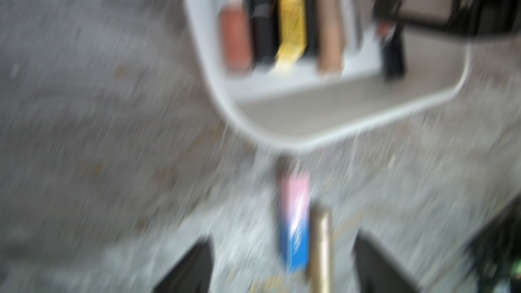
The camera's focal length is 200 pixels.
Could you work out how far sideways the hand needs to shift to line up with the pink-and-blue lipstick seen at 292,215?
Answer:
Right: 0.8 centimetres
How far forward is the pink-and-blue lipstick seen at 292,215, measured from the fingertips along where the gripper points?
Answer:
5.5 centimetres
